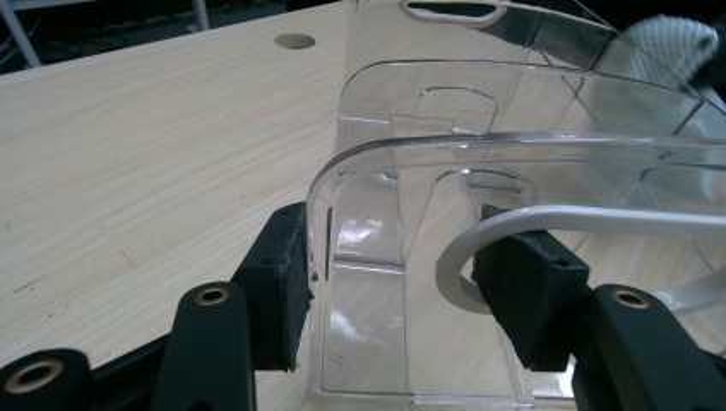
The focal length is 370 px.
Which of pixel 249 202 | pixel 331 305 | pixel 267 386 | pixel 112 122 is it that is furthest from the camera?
pixel 112 122

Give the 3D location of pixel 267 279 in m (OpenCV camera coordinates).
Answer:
(-0.018, 0.014, 0.071)

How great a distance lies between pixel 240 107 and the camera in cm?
33.7

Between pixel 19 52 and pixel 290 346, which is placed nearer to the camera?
pixel 290 346

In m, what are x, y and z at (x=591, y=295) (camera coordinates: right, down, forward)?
(0.043, 0.017, 0.069)

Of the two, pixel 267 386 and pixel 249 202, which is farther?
pixel 249 202

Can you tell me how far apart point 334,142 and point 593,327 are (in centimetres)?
26.4

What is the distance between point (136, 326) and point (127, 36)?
2225 millimetres

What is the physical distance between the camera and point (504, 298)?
3.39 inches

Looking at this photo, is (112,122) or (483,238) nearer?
(483,238)

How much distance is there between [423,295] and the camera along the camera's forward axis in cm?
21.2

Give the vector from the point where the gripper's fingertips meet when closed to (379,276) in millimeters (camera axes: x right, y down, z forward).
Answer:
(0, 34, 104)

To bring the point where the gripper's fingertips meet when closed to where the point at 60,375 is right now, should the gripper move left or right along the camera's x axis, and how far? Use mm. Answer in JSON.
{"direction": "left", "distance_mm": 51}

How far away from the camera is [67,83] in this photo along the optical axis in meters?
0.340

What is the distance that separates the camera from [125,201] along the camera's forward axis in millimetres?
244

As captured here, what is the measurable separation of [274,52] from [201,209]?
0.254m

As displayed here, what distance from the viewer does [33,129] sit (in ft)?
0.944

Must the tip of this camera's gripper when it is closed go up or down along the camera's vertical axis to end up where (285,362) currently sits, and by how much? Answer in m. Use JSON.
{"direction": "down", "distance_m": 0.025}

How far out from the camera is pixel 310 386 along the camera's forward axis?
0.567 ft

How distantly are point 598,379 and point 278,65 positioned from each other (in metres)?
0.404

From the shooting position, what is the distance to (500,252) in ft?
0.285

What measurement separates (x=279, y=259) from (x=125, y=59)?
0.416m

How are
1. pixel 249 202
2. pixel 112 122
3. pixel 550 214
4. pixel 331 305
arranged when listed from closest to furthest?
1. pixel 550 214
2. pixel 331 305
3. pixel 249 202
4. pixel 112 122

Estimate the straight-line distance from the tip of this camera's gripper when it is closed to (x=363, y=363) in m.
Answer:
0.098

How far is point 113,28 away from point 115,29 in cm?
2.0

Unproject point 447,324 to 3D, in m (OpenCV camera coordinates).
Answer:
(0.046, 0.064, 0.201)

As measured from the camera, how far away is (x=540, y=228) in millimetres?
84
